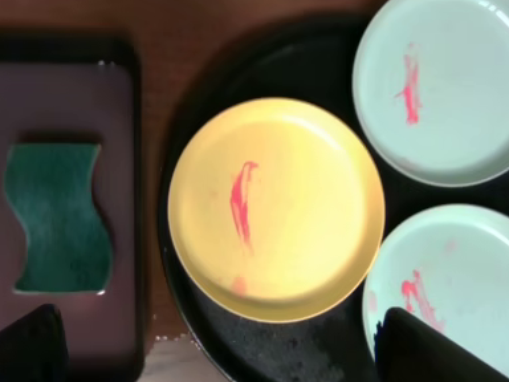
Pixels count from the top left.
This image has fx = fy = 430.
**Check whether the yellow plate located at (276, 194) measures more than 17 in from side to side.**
no

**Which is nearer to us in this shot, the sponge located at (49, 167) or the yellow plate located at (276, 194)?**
the sponge

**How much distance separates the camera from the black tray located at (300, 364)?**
~36.8 cm

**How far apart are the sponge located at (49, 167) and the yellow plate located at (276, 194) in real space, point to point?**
~18.7 cm

